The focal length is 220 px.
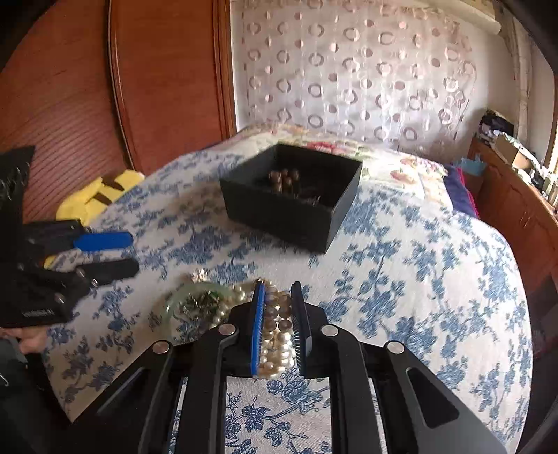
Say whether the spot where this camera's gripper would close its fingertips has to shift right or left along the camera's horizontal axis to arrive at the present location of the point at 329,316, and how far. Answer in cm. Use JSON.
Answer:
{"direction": "right", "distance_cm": 4.1}

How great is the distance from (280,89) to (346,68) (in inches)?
27.15

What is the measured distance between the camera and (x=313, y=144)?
1.173 metres

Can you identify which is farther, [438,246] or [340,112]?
[340,112]

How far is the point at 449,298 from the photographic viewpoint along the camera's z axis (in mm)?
160

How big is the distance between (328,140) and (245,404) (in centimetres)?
135.7

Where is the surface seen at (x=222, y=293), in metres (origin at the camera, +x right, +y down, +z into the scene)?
(-0.046, 0.048, 0.171)

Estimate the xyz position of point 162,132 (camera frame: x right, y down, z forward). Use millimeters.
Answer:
(-559, -497, 847)

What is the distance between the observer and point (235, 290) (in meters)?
0.175

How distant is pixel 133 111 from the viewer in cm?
64.1

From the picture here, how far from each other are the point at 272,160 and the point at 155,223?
0.183 meters

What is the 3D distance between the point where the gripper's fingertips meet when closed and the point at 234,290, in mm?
59

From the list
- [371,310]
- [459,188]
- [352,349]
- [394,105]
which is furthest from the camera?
[394,105]

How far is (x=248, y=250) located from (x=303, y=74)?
2053 mm

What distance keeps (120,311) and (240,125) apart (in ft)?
7.978

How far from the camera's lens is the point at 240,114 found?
2.092 metres

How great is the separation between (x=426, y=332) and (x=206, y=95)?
1373 mm

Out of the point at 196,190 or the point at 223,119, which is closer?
the point at 196,190

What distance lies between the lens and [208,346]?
67 mm

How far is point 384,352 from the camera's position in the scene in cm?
6.5

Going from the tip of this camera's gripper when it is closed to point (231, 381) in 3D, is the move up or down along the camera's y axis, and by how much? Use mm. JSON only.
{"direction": "down", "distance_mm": 68}

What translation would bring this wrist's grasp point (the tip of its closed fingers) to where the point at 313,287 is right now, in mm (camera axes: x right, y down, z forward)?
(30, 10, 55)

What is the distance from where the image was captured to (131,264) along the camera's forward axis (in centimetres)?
13.0

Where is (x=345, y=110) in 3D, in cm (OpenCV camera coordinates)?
(62.8, -116.1, 168.0)

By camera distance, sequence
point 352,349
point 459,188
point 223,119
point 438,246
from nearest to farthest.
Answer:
point 352,349, point 438,246, point 459,188, point 223,119

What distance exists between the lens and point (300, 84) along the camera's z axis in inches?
65.54
